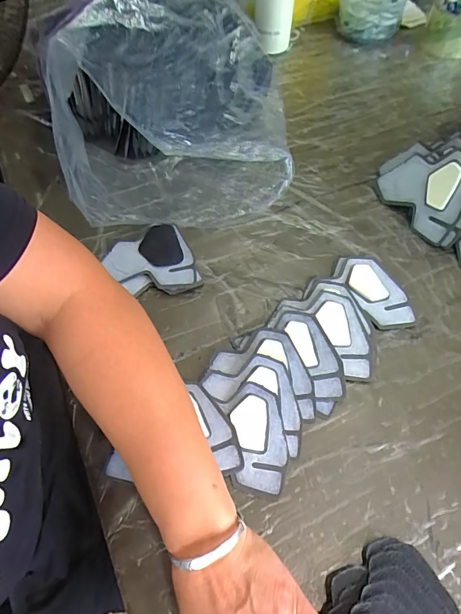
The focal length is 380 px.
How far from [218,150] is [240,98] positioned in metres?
0.101

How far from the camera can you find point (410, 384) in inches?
15.81

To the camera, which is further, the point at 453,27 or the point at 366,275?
the point at 453,27

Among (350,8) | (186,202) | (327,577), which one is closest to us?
(327,577)

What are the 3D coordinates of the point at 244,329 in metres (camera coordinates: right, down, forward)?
(0.016, 0.027, 0.435)

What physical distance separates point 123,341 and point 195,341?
0.535ft

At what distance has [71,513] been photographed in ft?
1.152

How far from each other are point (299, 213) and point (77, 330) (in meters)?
0.366

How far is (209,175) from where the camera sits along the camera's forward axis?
0.562m

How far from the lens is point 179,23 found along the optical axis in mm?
460

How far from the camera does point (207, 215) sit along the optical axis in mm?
523

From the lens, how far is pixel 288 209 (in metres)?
0.540

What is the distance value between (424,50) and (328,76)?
0.734ft

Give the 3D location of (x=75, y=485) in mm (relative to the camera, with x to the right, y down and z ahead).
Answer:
(-152, 176, 356)

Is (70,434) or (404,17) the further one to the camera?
(404,17)

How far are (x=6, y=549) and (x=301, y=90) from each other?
72.9cm

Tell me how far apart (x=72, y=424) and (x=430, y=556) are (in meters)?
0.352

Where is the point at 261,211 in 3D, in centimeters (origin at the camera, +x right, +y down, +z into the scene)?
(4.2, -12.8, 53.2)

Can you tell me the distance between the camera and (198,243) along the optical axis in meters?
0.498

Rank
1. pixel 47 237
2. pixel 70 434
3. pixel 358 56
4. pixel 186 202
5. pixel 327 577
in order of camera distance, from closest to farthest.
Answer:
1. pixel 47 237
2. pixel 327 577
3. pixel 70 434
4. pixel 186 202
5. pixel 358 56

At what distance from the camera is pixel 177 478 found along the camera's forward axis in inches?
10.10

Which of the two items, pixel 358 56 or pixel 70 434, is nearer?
pixel 70 434

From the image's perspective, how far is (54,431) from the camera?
0.360 metres
